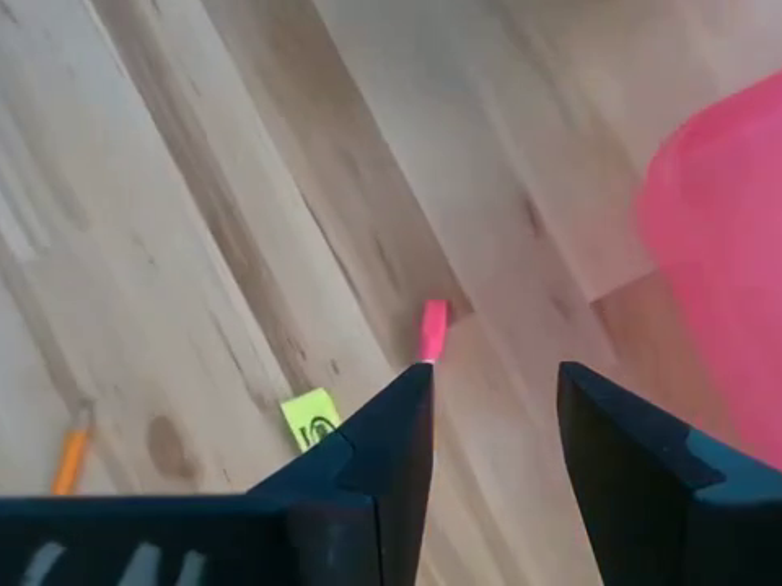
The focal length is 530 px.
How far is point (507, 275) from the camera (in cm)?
23.1
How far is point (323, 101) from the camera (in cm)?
23.3
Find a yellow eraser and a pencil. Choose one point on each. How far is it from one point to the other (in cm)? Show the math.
Yellow eraser: pixel (308, 412), depth ≈ 23.1 cm
Pencil: pixel (77, 438), depth ≈ 24.1 cm
Gap in the image plane ≈ 11.1 cm
Depth gap = 24.1 - 23.1 = 1.0 cm
Total distance = sqrt(gap in the image plane^2 + depth gap^2) = sqrt(11.1^2 + 1.0^2) = 11.1 cm
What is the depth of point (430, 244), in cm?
23.2
